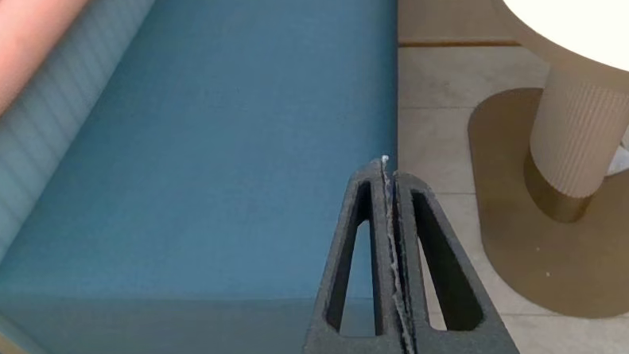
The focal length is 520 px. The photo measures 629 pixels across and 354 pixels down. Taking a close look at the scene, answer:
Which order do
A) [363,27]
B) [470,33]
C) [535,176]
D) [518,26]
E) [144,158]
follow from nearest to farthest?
[518,26] → [144,158] → [363,27] → [535,176] → [470,33]

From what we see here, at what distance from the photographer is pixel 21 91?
0.707m

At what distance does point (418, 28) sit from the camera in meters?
1.670

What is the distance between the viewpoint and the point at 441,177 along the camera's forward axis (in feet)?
4.291

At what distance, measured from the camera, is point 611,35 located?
1.312 feet

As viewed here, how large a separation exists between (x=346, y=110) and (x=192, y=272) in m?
0.336

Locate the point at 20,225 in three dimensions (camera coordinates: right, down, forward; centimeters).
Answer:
(-38.0, 6.4, 68.0)

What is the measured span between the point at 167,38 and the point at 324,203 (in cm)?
50.6

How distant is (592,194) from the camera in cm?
112.6

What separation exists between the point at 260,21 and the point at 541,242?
30.28 inches

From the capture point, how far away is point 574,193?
111.8 centimetres

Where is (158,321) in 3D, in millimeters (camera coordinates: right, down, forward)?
(-186, 174, 620)

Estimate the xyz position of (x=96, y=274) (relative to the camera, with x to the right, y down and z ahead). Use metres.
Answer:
(-0.254, 0.115, 0.609)

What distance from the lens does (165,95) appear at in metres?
0.852

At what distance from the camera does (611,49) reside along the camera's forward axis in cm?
38.6

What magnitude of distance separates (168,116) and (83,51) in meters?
0.187

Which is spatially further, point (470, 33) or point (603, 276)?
point (470, 33)

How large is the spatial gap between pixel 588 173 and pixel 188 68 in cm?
83.2

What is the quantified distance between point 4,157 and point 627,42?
0.689m

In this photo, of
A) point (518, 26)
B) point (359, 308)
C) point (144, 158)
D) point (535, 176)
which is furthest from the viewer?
point (535, 176)

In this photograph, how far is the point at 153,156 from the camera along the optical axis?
75.1 cm

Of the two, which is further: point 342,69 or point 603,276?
point 603,276

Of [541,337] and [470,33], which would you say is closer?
[541,337]
